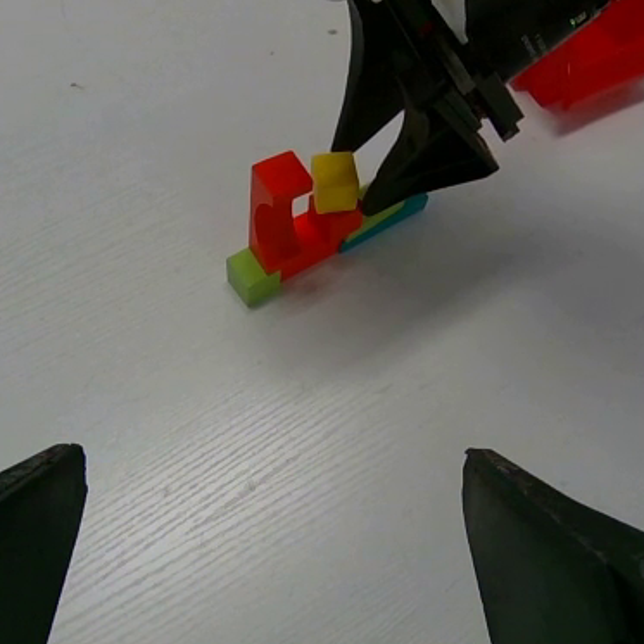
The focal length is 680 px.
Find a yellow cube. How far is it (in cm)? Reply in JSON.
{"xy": [332, 168], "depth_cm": 39.3}
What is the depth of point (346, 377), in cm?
42.3
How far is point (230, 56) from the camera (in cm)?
52.1
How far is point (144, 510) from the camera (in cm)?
38.2
